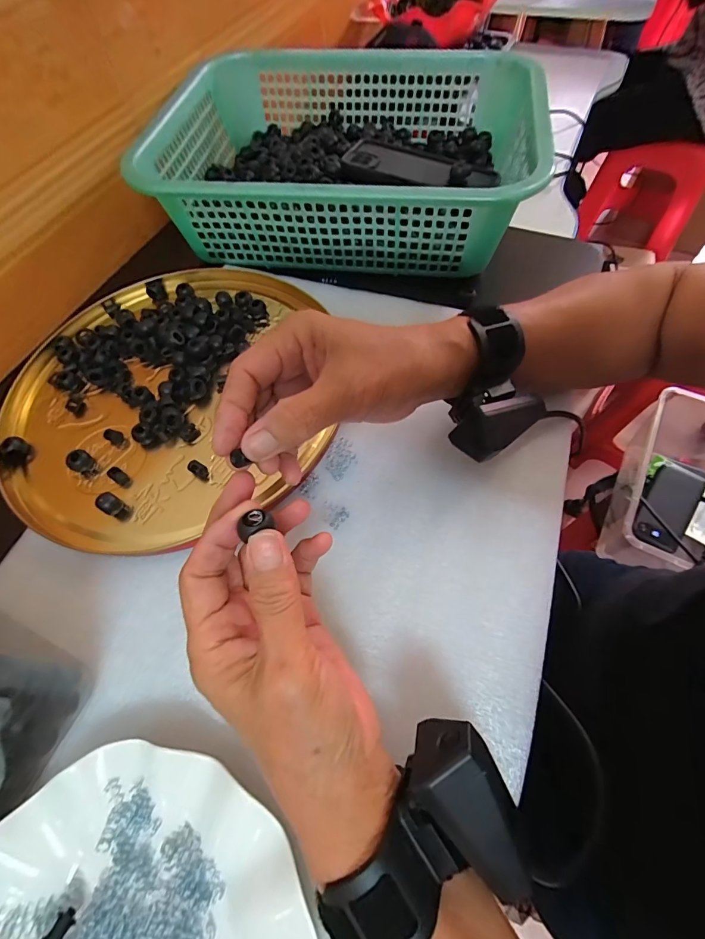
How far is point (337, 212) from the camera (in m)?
0.374
